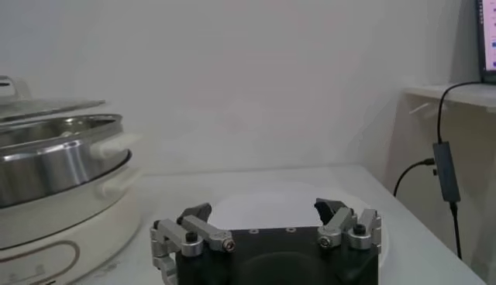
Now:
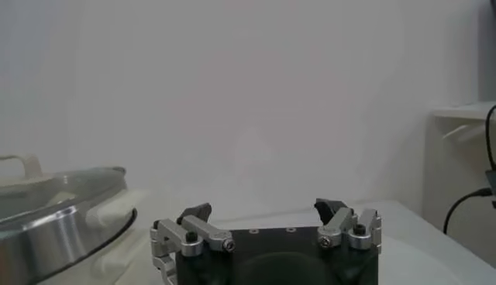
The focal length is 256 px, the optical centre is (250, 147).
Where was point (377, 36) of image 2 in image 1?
[363, 11]
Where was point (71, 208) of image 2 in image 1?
[76, 142]
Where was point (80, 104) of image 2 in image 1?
[77, 53]
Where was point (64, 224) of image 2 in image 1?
[71, 154]
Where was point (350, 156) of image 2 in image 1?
[326, 122]
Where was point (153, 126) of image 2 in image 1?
[147, 80]
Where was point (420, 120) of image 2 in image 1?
[393, 95]
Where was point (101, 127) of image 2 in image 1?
[97, 76]
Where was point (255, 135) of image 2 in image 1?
[241, 96]
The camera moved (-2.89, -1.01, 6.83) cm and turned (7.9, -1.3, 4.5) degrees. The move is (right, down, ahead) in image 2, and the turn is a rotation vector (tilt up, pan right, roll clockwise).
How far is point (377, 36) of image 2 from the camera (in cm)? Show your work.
In image 1: (363, 11)
Lens distortion: small
With the camera's turn undone = (363, 11) rotated by (-7.9, 1.3, -4.5) degrees = (354, 44)
Shift in x = 354 − 377 = -23 px
Pixels from centre = 354 − 250 = 104 px
Depth = (focal length × move right − pixels from centre × move ahead) ÷ shift = (256 × (-2.89) − 104 × 6.83) ÷ (-23) = (-739.84 − 710.32) ÷ (-23) = -1450.16 ÷ (-23) = 63.1 cm
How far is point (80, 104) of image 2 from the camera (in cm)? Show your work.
In image 1: (77, 53)
Lens distortion: small
With the camera's turn undone = (77, 53) rotated by (-7.9, 1.3, -4.5) degrees = (86, 105)
Shift in x = 86 − 80 = 6 px, too small to triangulate
Depth by eye ≈ 64.6 cm
